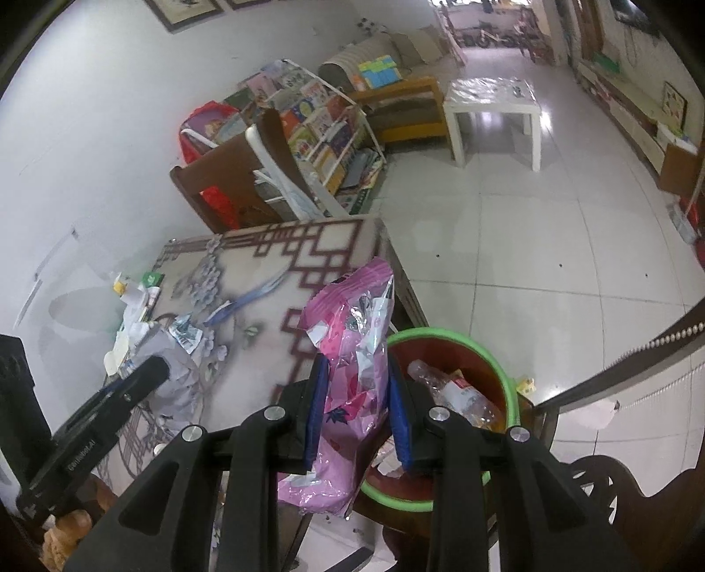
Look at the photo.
Operator: how far away is the spot at (x=421, y=455) from the spot at (x=524, y=161)
Measure in mm.
Robot: 1828 mm.
Operator: Straight-line distance, the green-rimmed red waste bin at (x=502, y=374) to the spot at (x=364, y=134), in mm?
Robot: 1622 mm.
Operator: At which pixel can you see the crinkled pink foil snack bag, and how far away, in mm?
Robot: (x=352, y=352), 122 mm
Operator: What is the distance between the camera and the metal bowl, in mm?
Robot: I can't tell, because I don't see any metal bowl.
Operator: As seen in the photo, which lies farther from the camera: the spot at (x=436, y=511) or the spot at (x=282, y=99)?
Robot: The spot at (x=282, y=99).
